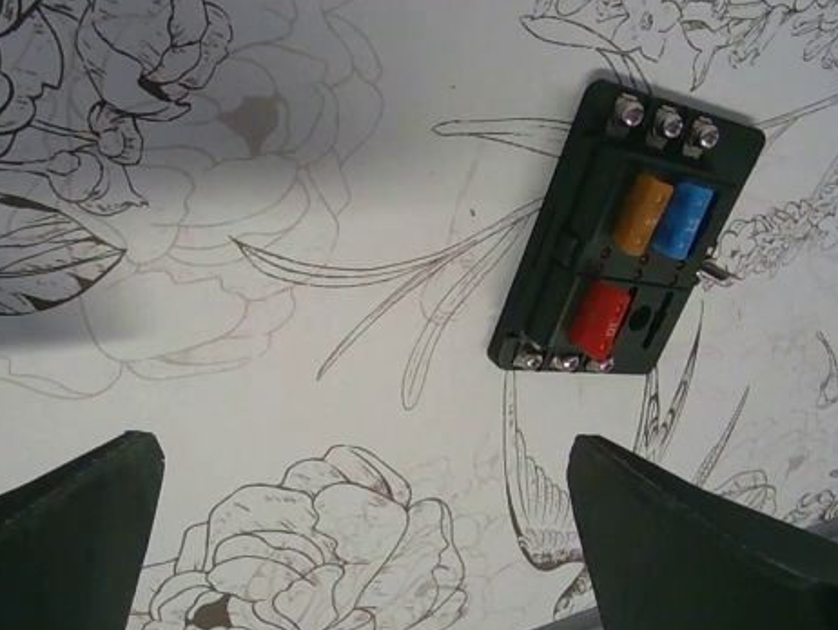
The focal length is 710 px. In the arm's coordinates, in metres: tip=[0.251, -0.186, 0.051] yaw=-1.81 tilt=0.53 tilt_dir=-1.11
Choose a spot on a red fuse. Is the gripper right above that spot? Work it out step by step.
Red fuse: at (595, 324)
Spot straight below the gripper: (272, 345)
Gap right in the picture ≈ 0.082 m
Gap up in the picture ≈ 0.001 m
Picture right, in the arm's axes = (cos(yaw), sin(yaw)) = (cos(-1.81), sin(-1.81)) = (-0.237, -0.972)
Picture up, in the arm's axes = (-sin(yaw), cos(yaw)) = (0.972, -0.237)
Move = gap right · picture right + gap up · picture up = 0.082 · (-0.237, -0.972) + 0.001 · (0.972, -0.237) = (-0.018, -0.080) m
Target = tip + move = (0.251, -0.186) + (-0.018, -0.080) = (0.233, -0.266) m
Distance to move = √((-0.018)² + (-0.080)²) = 0.082 m
Lined up (within 0.02 m)? 0.082 ≥ 0.02, so no
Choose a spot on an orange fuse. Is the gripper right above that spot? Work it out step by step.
Orange fuse: at (644, 206)
Spot straight below the gripper: (272, 345)
Gap right in the picture ≈ 0.090 m
Gap up in the picture ≈ 0.034 m
Picture right, in the arm's axes = (cos(yaw), sin(yaw)) = (cos(-1.81), sin(-1.81)) = (-0.237, -0.972)
Picture up, in the arm's axes = (-sin(yaw), cos(yaw)) = (0.972, -0.237)
Move = gap right · picture right + gap up · picture up = 0.090 · (-0.237, -0.972) + 0.034 · (0.972, -0.237) = (0.012, -0.096) m
Target = tip + move = (0.251, -0.186) + (0.012, -0.096) = (0.263, -0.282) m
Distance to move = √(0.012² + (-0.096)²) = 0.097 m
Lined up (within 0.02 m)? 0.097 ≥ 0.02, so no
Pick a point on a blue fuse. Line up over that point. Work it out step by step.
Blue fuse: at (672, 240)
Spot straight below the gripper: (272, 345)
Gap right in the picture ≈ 0.102 m
Gap up in the picture ≈ 0.023 m
Picture right, in the arm's axes = (cos(yaw), sin(yaw)) = (cos(-1.81), sin(-1.81)) = (-0.237, -0.972)
Picture up, in the arm's axes = (-sin(yaw), cos(yaw)) = (0.972, -0.237)
Move = gap right · picture right + gap up · picture up = 0.102 · (-0.237, -0.972) + 0.023 · (0.972, -0.237) = (-0.002, -0.105) m
Target = tip + move = (0.251, -0.186) + (-0.002, -0.105) = (0.249, -0.291) m
Distance to move = √((-0.002)² + (-0.105)²) = 0.105 m
Lined up already (within 0.02 m)? 0.105 ≥ 0.02, so no
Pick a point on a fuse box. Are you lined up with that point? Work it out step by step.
Fuse box: at (652, 169)
Spot straight below the gripper: (272, 345)
Gap right in the picture ≈ 0.098 m
Gap up in the picture ≈ 0.040 m
Picture right, in the arm's axes = (cos(yaw), sin(yaw)) = (cos(-1.81), sin(-1.81)) = (-0.237, -0.972)
Picture up, in the arm's axes = (-sin(yaw), cos(yaw)) = (0.972, -0.237)
Move = gap right · picture right + gap up · picture up = 0.098 · (-0.237, -0.972) + 0.040 · (0.972, -0.237) = (0.016, -0.105) m
Target = tip + move = (0.251, -0.186) + (0.016, -0.105) = (0.267, -0.291) m
Distance to move = √(0.016² + (-0.105)²) = 0.106 m
Lined up (within 0.02 m)? 0.106 ≥ 0.02, so no
